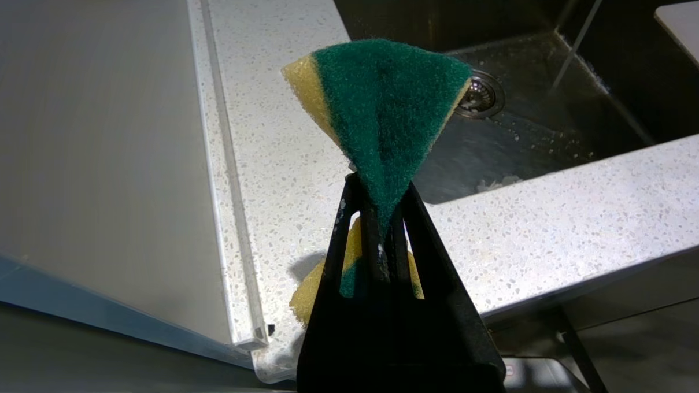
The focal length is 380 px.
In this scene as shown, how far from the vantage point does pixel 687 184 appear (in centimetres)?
34.4

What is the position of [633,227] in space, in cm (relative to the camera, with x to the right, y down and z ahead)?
(24.5, 2.7, 32.5)

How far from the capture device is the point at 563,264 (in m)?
0.310

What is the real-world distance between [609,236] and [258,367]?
12.10 inches

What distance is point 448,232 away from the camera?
1.069ft

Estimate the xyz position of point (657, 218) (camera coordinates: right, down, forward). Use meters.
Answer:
(0.268, 0.019, 0.329)

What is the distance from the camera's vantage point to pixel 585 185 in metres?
0.345

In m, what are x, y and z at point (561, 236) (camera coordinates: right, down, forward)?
(0.180, 0.034, 0.322)

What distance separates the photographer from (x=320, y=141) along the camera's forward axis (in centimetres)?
37.4

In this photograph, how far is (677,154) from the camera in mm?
360

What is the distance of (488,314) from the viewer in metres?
0.291

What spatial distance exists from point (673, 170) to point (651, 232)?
0.075 metres

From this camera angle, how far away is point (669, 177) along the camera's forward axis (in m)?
0.348

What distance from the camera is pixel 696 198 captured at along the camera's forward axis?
0.337 m

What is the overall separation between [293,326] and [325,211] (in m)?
0.102
